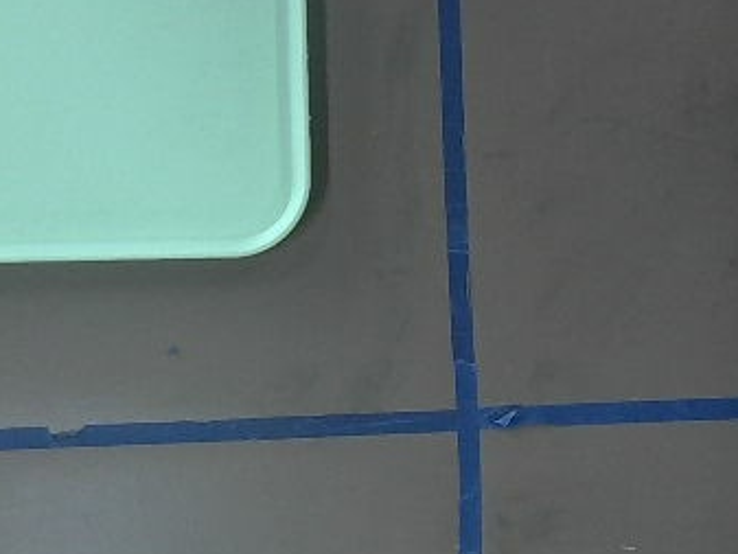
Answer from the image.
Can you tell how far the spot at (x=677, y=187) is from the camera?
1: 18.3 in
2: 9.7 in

1

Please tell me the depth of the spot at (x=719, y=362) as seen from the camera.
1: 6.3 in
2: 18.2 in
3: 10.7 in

2

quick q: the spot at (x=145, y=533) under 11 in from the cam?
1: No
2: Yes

1

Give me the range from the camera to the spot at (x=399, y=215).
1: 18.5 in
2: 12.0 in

1

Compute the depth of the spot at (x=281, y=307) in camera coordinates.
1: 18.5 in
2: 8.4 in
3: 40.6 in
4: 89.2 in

1

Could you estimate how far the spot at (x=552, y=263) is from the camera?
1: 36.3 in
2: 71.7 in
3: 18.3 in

3

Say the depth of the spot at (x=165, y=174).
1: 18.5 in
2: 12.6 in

1

